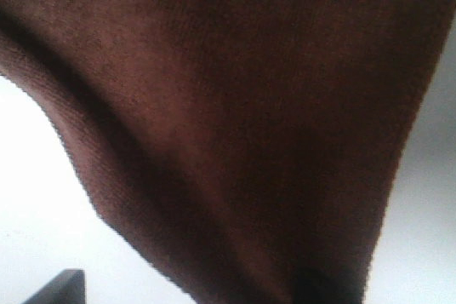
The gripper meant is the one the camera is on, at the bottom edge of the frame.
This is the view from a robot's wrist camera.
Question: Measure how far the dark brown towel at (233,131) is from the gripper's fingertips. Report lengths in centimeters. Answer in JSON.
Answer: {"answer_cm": 5.0}

